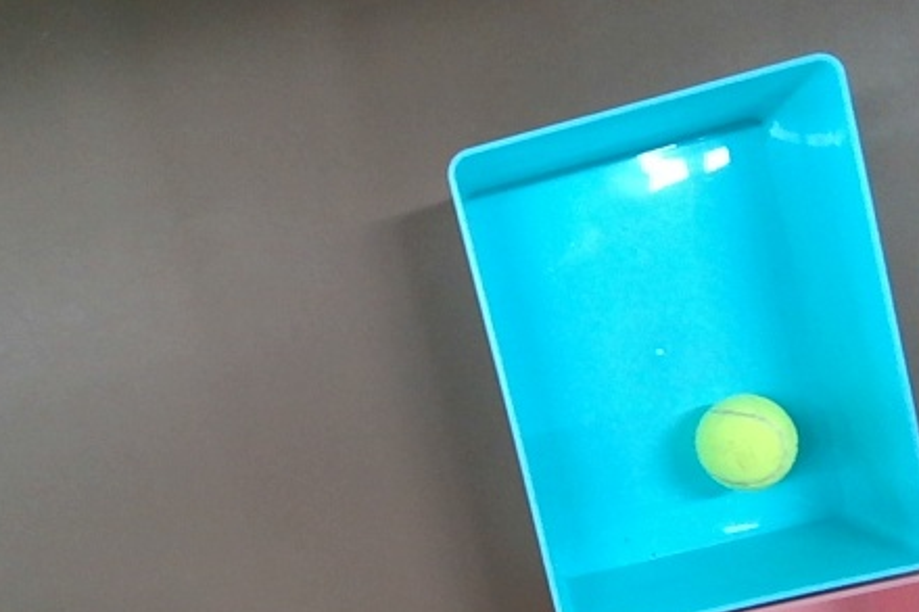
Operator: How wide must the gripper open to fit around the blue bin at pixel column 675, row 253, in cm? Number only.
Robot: 25.1
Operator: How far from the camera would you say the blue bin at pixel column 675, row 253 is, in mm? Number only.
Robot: 575
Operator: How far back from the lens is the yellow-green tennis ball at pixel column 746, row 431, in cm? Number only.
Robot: 53.7
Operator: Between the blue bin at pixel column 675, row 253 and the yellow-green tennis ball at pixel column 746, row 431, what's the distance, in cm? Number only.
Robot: 13.5
